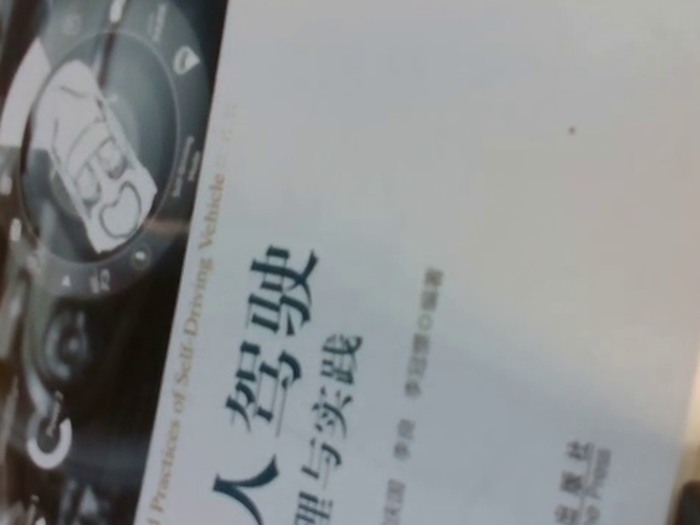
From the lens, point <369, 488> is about 13.6 cm away.
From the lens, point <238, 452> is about 15.2 cm away.
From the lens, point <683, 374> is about 11.3 cm away.
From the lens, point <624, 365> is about 11.7 cm away.
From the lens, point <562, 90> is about 12.5 cm away.
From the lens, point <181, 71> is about 16.8 cm away.
